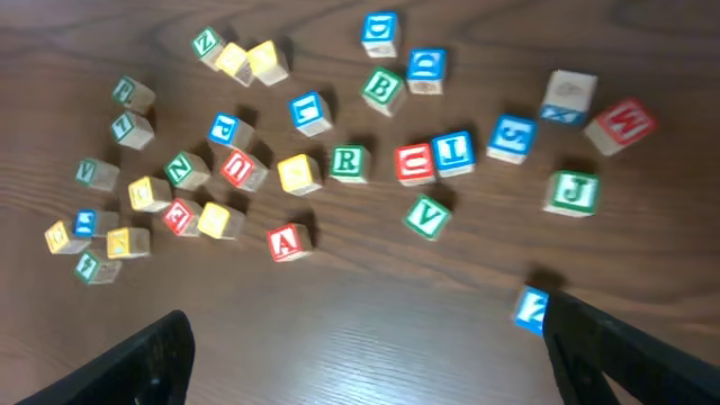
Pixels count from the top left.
Q1. If someone at the camera is told to take the rightmost of the two, which do they pick, the blue-faced cube at (x=425, y=69) or the yellow block at (x=216, y=215)?
A1. The blue-faced cube

Q2. Which way would a fan aimed from the yellow block at (x=216, y=215) at the blue-faced cube at (x=425, y=69) push the air, right or left as seen by the camera?
A2. Right

Q3. Which half of the photo could you skip when looking for the blue block at (x=531, y=309), left or right?
A3. Left

Q4. If you push the blue block at (x=531, y=309) sideways from its left side, as seen from the camera, does it move toward the gripper or away from the gripper?
A4. Away from the gripper

